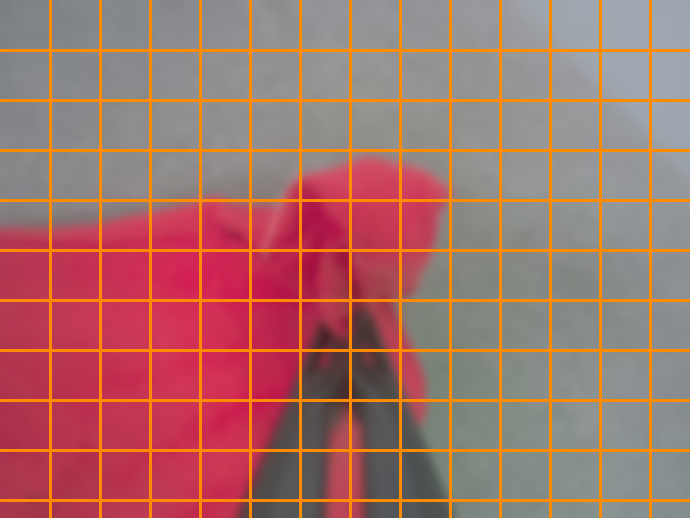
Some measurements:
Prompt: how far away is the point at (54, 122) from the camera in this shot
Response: Along the camera's viewing axis, the point at (54, 122) is 7 inches out.

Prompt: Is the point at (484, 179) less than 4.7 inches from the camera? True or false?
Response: false

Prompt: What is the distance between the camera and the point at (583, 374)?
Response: Seen from the camera, the point at (583, 374) lies at a depth of 7 inches.

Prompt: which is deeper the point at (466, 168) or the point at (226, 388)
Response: Between the point at (466, 168) and the point at (226, 388), the object deeper in the scene is the point at (466, 168).

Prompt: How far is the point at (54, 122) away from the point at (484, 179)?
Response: A straight line from the point at (54, 122) to the point at (484, 179) would be 9 inches long.

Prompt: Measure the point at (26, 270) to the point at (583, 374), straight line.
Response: A string stretched from the point at (26, 270) to the point at (583, 374) would measure 11 inches.

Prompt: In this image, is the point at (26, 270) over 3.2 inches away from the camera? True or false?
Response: true

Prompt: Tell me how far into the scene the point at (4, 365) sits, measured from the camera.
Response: The distance between the camera and the point at (4, 365) comes out to 6 inches.

